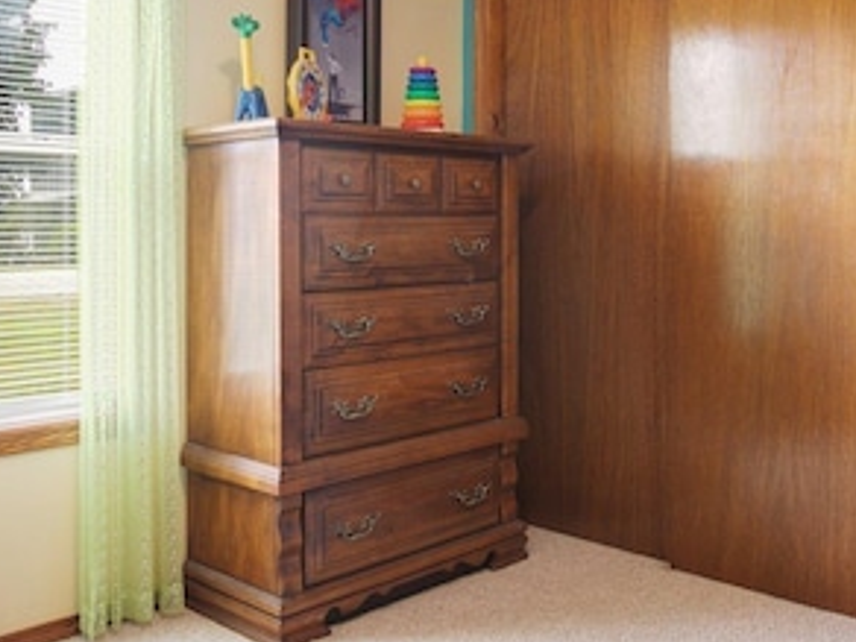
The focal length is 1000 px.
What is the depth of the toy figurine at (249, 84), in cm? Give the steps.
Edges: (247, 13), (251, 121)
True size ≈ 31.2 cm
Size in the image = √((251 − 247)² + (121 − 13)²) = 108 px
Depth = focal length × true size / size in the image = 1000 × 31.2 / 108 = 288.9 cm
